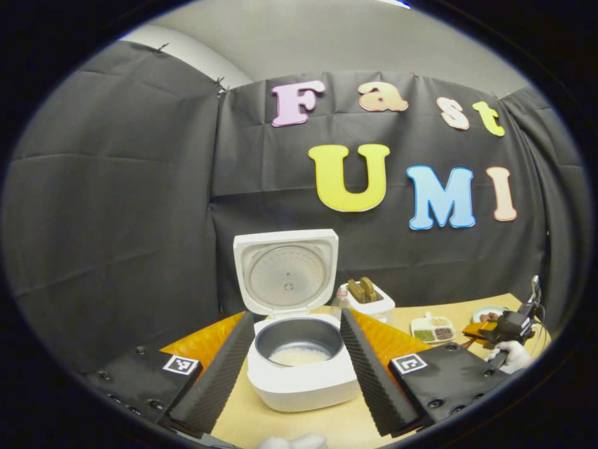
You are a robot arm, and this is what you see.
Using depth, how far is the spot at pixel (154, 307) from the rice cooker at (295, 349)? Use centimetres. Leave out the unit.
59
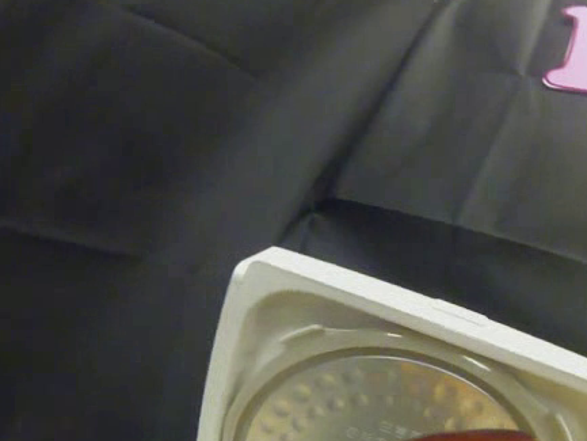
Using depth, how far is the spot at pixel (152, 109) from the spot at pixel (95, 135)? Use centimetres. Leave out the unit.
10
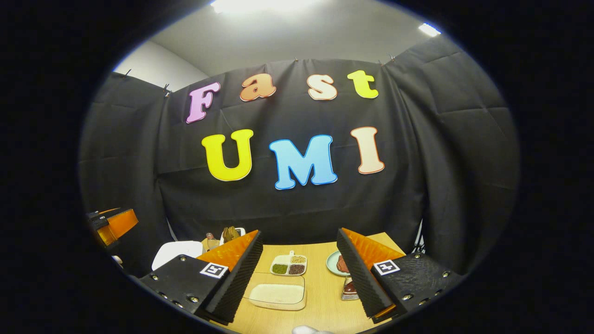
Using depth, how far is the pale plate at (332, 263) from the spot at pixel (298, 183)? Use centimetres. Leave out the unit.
49
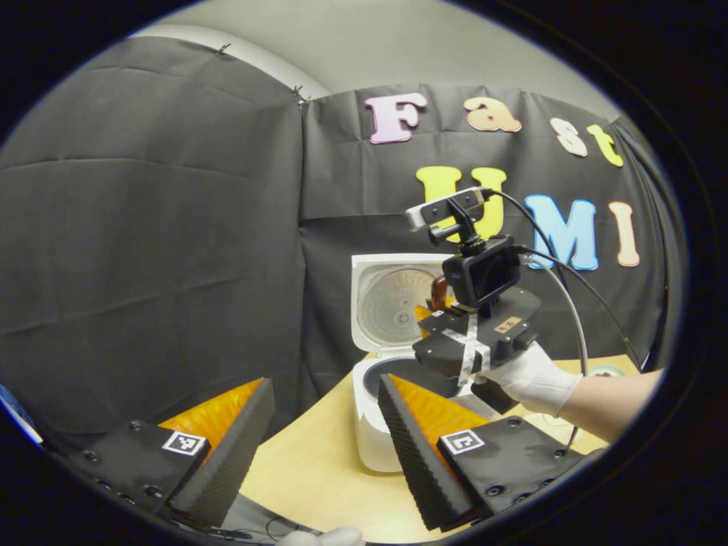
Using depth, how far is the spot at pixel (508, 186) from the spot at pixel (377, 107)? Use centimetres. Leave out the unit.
77
